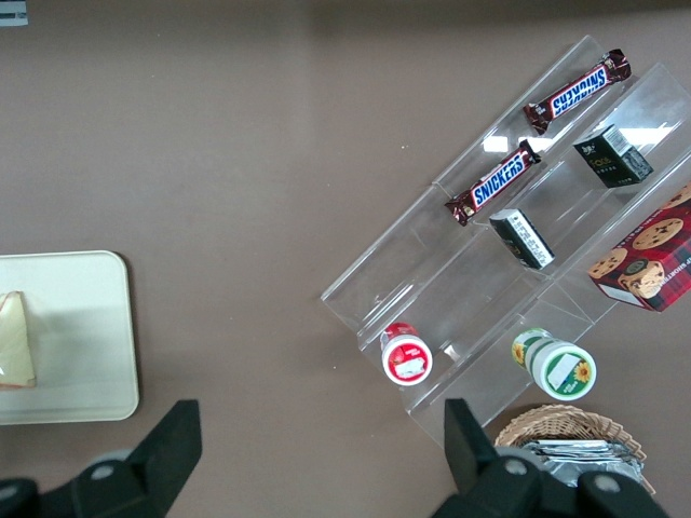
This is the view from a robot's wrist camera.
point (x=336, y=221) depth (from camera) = 60 centimetres
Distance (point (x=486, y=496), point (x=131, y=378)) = 65 centimetres
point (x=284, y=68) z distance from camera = 58 centimetres
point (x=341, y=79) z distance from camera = 59 centimetres
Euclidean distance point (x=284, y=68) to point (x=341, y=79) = 8 centimetres
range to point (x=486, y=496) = 9 centimetres
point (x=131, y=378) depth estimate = 62 centimetres
